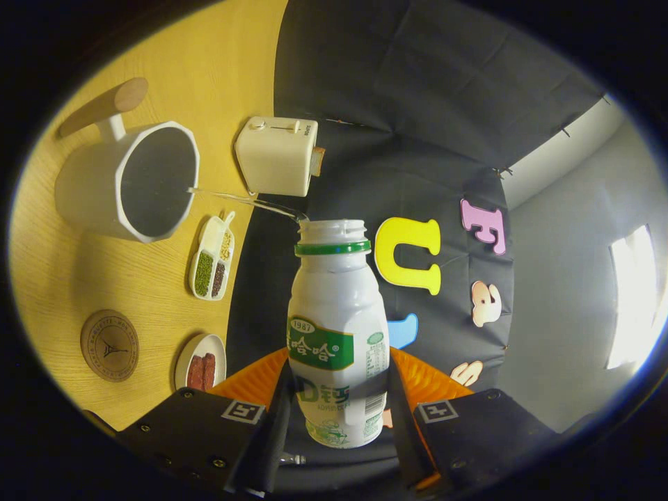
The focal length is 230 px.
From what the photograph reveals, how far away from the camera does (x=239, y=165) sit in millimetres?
632

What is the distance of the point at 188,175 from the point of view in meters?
0.164

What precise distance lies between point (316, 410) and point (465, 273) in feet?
3.697

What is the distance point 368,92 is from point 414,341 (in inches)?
55.89

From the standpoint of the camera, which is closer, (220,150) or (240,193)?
(220,150)

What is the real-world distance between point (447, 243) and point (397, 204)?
338mm

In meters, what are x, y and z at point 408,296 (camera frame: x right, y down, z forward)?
(0.309, 0.215, 0.891)

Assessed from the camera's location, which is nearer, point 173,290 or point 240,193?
point 173,290

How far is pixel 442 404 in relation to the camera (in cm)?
6.1

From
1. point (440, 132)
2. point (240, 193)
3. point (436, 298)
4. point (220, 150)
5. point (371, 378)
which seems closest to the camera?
point (371, 378)

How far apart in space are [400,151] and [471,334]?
1232mm

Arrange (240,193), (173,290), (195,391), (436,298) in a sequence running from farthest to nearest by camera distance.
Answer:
(436,298), (240,193), (173,290), (195,391)

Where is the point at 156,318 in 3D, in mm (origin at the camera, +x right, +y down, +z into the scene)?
(-296, 123, 277)

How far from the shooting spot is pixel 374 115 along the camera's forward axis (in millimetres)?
1100

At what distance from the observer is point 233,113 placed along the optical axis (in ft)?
1.564

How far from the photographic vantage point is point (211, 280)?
47.6 cm

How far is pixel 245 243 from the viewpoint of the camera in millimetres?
829

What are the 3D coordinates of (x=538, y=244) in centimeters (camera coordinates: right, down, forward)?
(224.8, -10.9, 175.6)

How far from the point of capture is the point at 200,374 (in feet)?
1.131

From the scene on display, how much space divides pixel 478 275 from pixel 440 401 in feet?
3.950

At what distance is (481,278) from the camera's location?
1.027 meters

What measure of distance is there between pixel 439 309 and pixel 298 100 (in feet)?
4.706

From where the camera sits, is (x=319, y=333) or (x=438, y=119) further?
(x=438, y=119)
